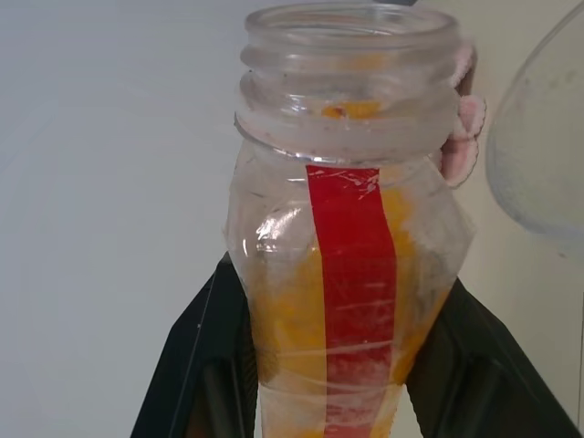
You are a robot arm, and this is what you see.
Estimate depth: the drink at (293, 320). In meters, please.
About 0.062 meters
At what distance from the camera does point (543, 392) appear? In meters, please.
About 0.060 meters
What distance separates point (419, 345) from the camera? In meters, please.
About 0.066 meters
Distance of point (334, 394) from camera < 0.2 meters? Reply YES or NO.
YES
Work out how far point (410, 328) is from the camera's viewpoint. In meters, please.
About 0.063 meters
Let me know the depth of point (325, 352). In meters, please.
About 0.064 meters
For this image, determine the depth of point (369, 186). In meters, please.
About 0.066 meters
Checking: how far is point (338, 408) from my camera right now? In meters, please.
About 0.073 meters
